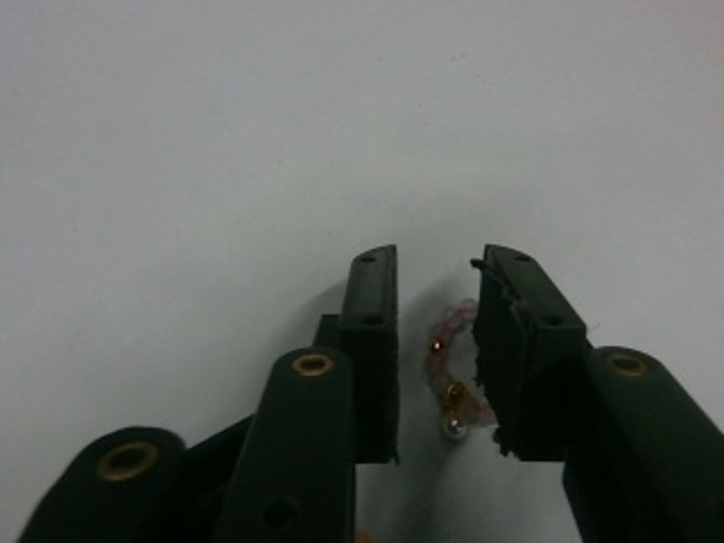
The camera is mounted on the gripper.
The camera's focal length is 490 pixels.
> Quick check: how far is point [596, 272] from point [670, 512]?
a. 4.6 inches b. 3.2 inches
b
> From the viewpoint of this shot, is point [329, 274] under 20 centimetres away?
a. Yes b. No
a
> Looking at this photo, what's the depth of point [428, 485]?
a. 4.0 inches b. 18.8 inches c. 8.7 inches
a
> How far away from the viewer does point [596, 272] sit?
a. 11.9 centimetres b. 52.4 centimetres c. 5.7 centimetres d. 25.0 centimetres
a
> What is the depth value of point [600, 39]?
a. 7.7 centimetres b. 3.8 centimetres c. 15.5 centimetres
c
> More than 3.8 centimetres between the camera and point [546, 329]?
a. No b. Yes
b
